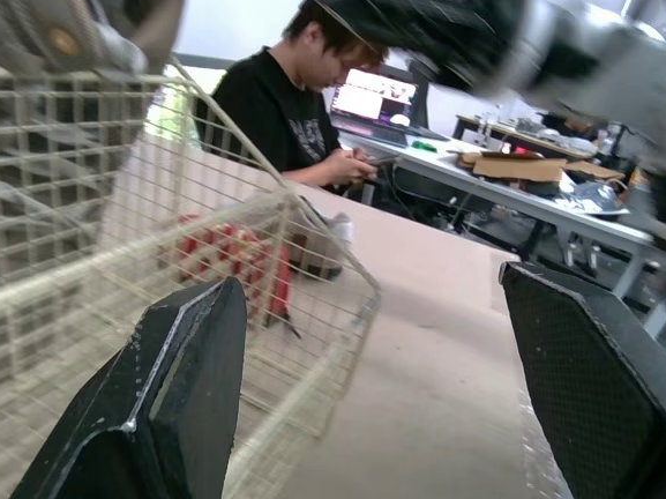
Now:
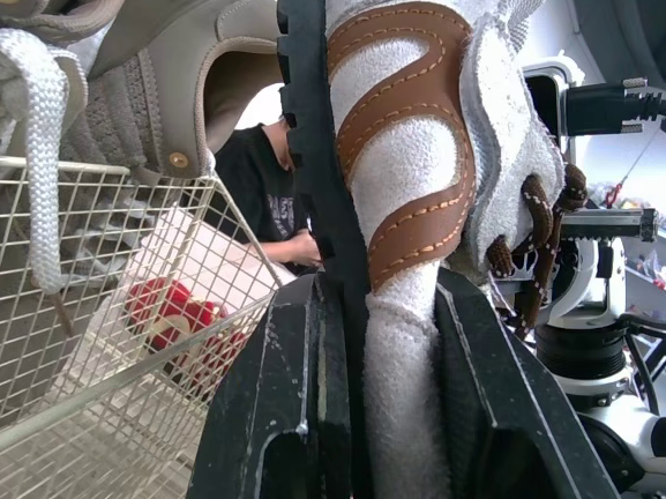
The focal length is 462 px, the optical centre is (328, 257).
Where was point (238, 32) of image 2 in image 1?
out of view
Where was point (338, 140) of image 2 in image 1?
out of view
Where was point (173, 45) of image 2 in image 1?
out of view
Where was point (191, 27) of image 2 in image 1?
out of view
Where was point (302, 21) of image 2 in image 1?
out of view
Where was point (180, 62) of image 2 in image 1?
out of view
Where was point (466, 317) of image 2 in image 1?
on the gripper
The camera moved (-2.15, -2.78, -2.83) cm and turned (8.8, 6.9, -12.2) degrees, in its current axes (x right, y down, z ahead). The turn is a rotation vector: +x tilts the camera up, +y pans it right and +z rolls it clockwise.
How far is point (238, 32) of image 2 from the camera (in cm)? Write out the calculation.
Same point in image 1: out of view, so can't triangulate
Depth ~ 20.3 cm
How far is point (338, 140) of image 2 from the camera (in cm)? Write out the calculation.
Same point in image 1: out of view, so can't triangulate
Depth ~ 9.2 cm
